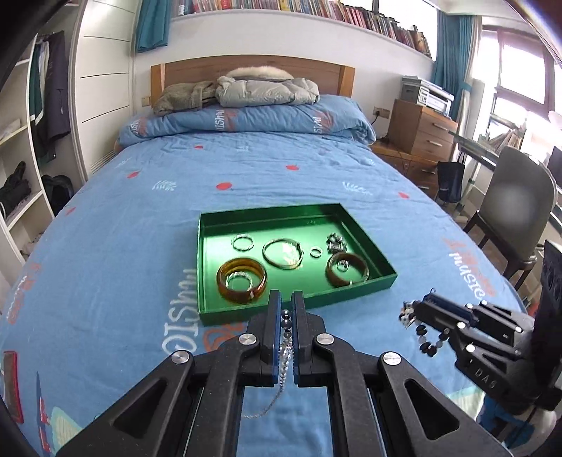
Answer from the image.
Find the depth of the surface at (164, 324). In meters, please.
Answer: 0.24
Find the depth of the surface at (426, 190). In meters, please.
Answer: 1.64
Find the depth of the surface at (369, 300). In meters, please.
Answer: 0.31
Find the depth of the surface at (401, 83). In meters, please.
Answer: 1.34
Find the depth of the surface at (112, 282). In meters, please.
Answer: 0.28
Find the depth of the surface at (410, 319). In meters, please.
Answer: 0.16
